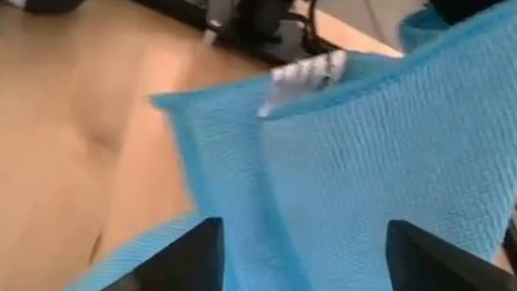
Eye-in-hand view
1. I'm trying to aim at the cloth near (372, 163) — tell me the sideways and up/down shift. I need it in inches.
right by 0.9, up by 0.5
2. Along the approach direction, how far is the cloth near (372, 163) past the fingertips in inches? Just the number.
1.3
